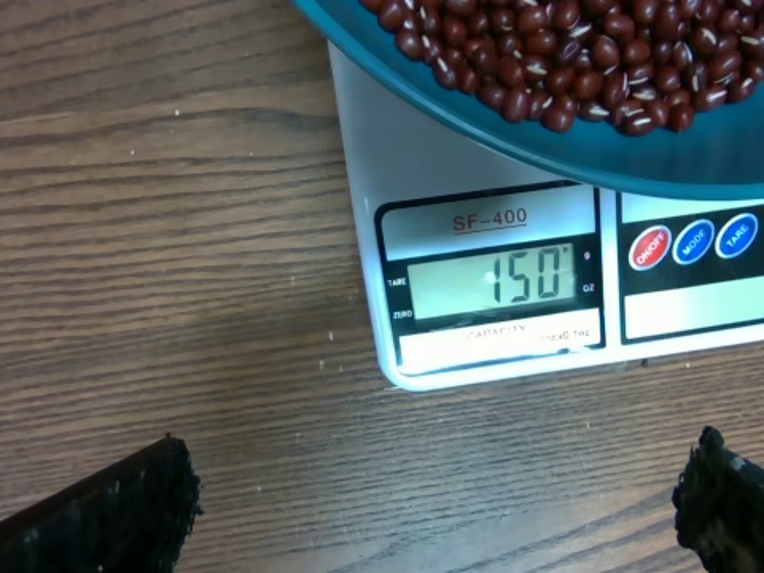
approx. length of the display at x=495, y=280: 52 millimeters
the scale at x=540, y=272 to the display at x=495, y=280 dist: 14 millimeters
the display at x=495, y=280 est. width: 18 millimeters
